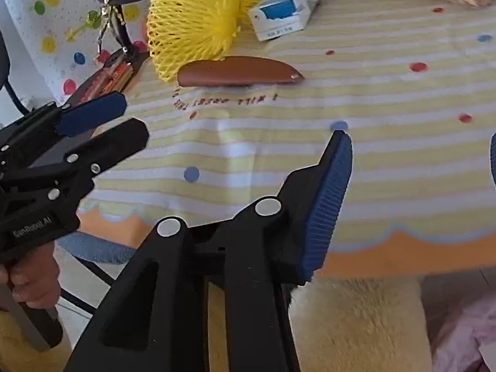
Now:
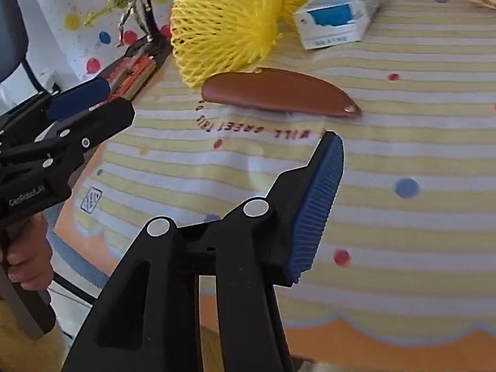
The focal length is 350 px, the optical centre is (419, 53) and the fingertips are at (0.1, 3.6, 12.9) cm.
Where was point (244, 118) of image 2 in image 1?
[213, 94]
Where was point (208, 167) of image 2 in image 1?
[186, 132]
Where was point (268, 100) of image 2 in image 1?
[232, 77]
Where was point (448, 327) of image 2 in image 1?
[372, 230]
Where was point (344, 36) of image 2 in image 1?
[290, 26]
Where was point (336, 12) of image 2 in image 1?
[283, 6]
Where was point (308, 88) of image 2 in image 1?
[263, 66]
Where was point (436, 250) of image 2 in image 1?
[361, 168]
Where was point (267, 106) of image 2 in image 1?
[231, 82]
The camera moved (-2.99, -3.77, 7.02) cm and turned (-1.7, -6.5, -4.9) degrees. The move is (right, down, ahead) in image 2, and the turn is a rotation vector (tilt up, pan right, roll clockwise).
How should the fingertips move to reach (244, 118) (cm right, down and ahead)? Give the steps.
Match in image 1: (213, 94)
Lens distortion: large, but it mostly cancels out here
With the camera's turn undone = (213, 94) rotated by (1.7, 6.5, 4.9) degrees = (262, 66)
Disparity in y = 66 - 118 = -52 px
Pixels from centre = 66 - 53 = 13 px
Depth = (focal length * move down - pixels from centre * move ahead) / disparity = (350 * (-3.77) - 13 * 7.02) / (-52) = (-1319.5 - 91.26) / (-52) = -1410.76 / (-52) = 27.1 cm
Right of the camera: about -15.1 cm
Down from the camera: about 5.6 cm
From the fingertips = (right, down, depth) - fingertips = (-15.1, 5.6, 27.1) - (0.1, 3.6, 12.9) = (-15.2, 2.0, 14.2) cm
Is that point where the fingertips would close? no
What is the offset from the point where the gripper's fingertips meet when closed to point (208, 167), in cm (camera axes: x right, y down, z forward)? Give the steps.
Match in image 1: (186, 132)
Lens distortion: too large to triangulate
Depth: about 22.1 cm
Right of the camera: about -16.0 cm
Down from the camera: about 8.6 cm
From the fingertips = (right, down, depth) - fingertips = (-16.0, 8.6, 22.1) - (0.1, 3.6, 12.9) = (-16.1, 5.0, 9.2) cm
Is that point where the fingertips would close? no
